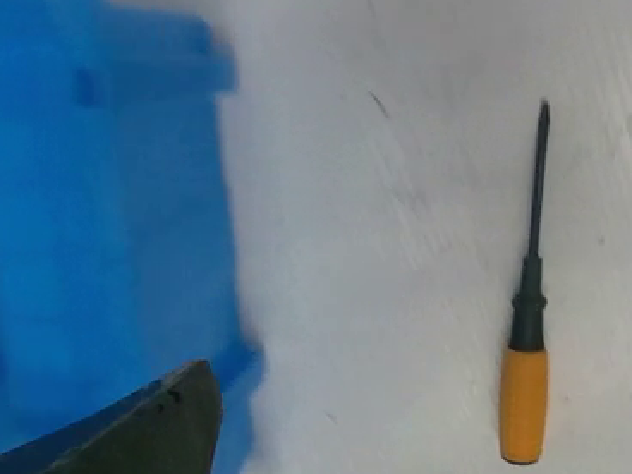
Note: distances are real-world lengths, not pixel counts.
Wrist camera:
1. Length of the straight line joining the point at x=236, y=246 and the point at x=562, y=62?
approx. 17.3 cm
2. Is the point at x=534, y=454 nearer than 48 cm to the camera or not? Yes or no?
yes
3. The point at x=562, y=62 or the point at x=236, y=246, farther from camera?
the point at x=236, y=246
